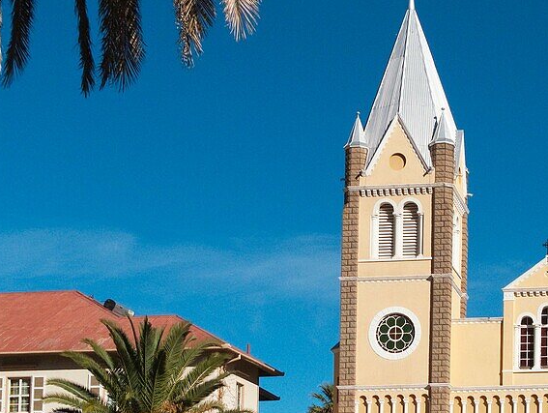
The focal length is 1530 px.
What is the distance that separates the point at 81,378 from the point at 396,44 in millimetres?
18243

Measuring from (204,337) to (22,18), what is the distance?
123 ft

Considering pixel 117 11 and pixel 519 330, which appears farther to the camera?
pixel 519 330

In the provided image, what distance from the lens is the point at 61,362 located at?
171 ft

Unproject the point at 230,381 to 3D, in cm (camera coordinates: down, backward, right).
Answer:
(625, -5451, -155)

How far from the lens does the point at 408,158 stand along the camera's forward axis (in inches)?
2222

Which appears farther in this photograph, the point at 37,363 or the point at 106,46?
the point at 37,363

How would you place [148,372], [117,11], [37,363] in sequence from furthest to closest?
[37,363] → [148,372] → [117,11]

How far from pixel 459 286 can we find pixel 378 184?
521cm

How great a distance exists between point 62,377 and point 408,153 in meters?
15.1

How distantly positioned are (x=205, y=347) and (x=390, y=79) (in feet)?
67.5

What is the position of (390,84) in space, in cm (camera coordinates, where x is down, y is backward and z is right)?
(-467, -5872, 448)

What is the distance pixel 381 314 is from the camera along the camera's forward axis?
55091mm

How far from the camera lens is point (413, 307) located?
54818 millimetres

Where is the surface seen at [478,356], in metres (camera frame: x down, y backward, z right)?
(5.40, -54.88, 7.39)

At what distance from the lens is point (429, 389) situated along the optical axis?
5371cm

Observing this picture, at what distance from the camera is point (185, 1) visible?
57.5 ft

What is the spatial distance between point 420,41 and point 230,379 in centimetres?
1531

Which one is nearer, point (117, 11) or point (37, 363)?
point (117, 11)

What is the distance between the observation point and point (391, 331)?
55.0 m

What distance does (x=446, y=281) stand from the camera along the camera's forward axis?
54411 millimetres

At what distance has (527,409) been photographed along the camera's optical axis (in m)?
54.0

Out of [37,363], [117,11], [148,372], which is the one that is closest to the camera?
[117,11]
